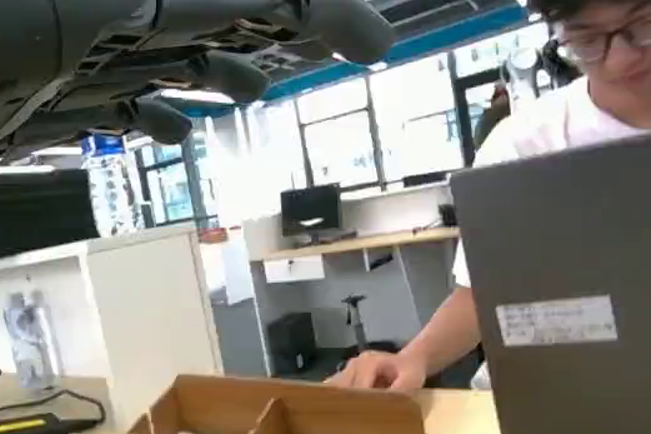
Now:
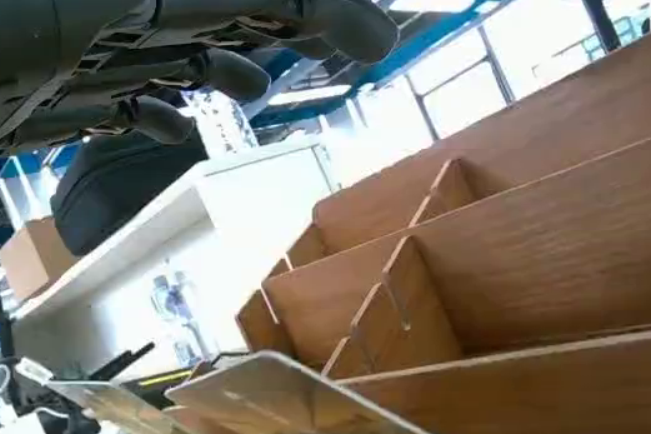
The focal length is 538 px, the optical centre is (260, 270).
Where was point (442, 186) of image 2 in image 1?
[265, 422]
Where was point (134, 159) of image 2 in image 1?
[24, 207]
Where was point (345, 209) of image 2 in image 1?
[199, 390]
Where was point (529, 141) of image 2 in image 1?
[321, 412]
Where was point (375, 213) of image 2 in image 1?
[220, 403]
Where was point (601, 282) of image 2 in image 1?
out of view
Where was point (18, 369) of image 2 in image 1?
out of view
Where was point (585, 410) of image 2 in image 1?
out of view
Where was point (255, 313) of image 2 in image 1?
out of view
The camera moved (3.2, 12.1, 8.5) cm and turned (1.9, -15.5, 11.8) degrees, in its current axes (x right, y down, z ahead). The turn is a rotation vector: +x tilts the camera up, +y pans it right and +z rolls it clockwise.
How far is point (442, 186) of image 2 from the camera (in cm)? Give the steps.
Same point in image 1: (265, 422)
Lens distortion: small
With the camera's turn undone = (265, 422) rotated by (-1.9, 15.5, -11.8) degrees = (450, 429)
Shift in y = 429 - 186 = 243 px
Pixels from centre = 429 - 270 = 159 px
Depth = (focal length × move down - pixels from centre × move ahead) / shift = (538 × 12.1 - 159 × 8.5) / 243 = (6509.8 - 1351.5) / 243 = 5158.3 / 243 = 21.2 cm
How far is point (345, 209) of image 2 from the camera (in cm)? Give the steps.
Same point in image 1: (199, 390)
Lens distortion: small
With the camera's turn undone = (199, 390) rotated by (-1.9, 15.5, -11.8) degrees = (373, 405)
Shift in y = 405 - 209 = 196 px
Pixels from centre = 405 - 270 = 135 px
Depth = (focal length × move down - pixels from centre × move ahead) / shift = (538 × 12.1 - 135 × 8.5) / 196 = (6509.8 - 1147.5) / 196 = 5362.3 / 196 = 27.4 cm
